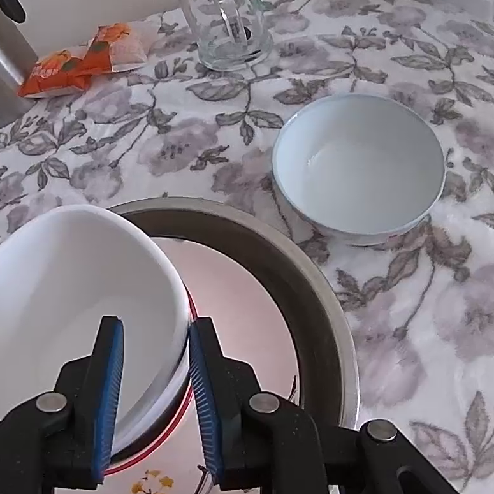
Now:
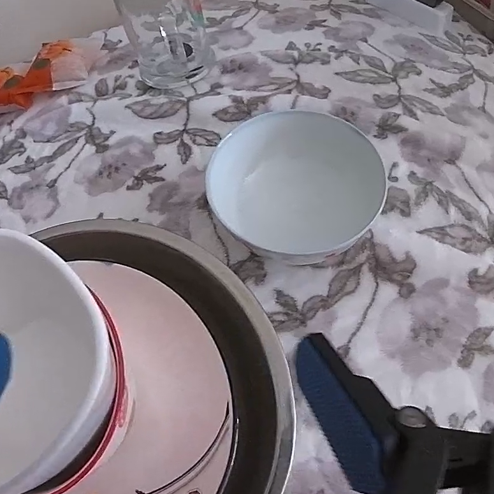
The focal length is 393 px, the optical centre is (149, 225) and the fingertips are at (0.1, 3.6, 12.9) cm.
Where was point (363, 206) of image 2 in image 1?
[423, 190]
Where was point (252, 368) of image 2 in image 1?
[318, 346]
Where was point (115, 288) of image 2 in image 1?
[186, 265]
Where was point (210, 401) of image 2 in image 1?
[277, 377]
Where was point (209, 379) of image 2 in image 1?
[277, 356]
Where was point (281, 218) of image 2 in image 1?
[346, 199]
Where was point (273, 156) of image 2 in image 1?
[335, 138]
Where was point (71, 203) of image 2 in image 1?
[135, 182]
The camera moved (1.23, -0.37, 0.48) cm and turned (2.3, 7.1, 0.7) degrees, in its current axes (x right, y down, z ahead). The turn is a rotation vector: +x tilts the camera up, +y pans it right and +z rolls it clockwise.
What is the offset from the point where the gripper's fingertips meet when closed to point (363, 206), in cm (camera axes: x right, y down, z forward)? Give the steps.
Same point in image 1: (423, 190)
Lens distortion: too large to triangulate
Estimated depth: about 21.5 cm
Right of the camera: about 13.1 cm
Down from the camera: about -1.1 cm
Offset = (right, down, depth) - fingertips = (13.1, -1.1, 21.5) - (0.1, 3.6, 12.9) = (13.0, -4.7, 8.6) cm
Is that point where the fingertips would close? no
